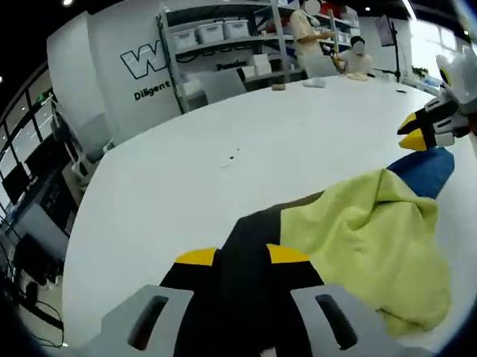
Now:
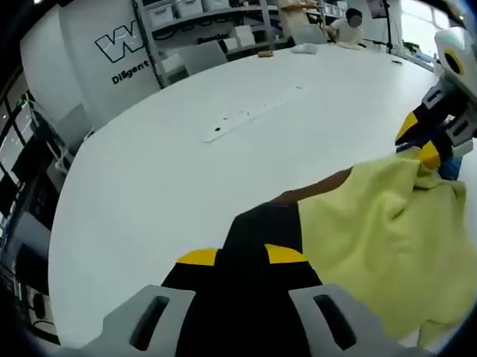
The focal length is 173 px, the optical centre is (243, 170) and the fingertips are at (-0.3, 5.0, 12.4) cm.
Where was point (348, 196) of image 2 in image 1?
[318, 207]
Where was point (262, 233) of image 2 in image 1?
[256, 235]
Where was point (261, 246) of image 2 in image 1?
[260, 246]
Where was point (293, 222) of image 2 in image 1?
[277, 227]
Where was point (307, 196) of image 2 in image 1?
[290, 206]
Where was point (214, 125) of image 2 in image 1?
[228, 152]
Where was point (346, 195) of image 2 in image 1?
[316, 207]
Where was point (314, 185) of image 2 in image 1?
[301, 199]
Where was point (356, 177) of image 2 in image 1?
[328, 193]
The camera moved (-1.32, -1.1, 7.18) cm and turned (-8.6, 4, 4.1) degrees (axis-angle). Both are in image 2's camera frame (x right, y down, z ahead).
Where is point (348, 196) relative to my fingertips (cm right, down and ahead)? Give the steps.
Same point in image 1: (318, 207)
Lens distortion: too large to triangulate
Estimated depth ≈ 13.0 cm
Right of the camera ≈ 9.2 cm
Down from the camera ≈ 2.2 cm
Offset = (right, down, depth) - fingertips = (9.2, 2.2, 13.0) - (-0.3, 5.0, 12.4) = (9.5, -2.8, 0.6) cm
Would the fingertips close on that exact spot? no
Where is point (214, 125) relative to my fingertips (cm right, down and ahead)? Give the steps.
Same point in image 1: (228, 152)
Lens distortion: small
Without the rotation = (228, 152) rotated by (8.6, -4, -4.1) degrees = (213, 126)
Disparity in x = 213 - 214 = -1 px, too small to triangulate
Estimated depth ≈ 30.7 cm
Right of the camera ≈ -5.4 cm
Down from the camera ≈ -8.3 cm
Offset = (right, down, depth) - fingertips = (-5.4, -8.3, 30.7) - (-0.3, 5.0, 12.4) = (-5.1, -13.3, 18.3) cm
Would the fingertips close on that exact spot? no
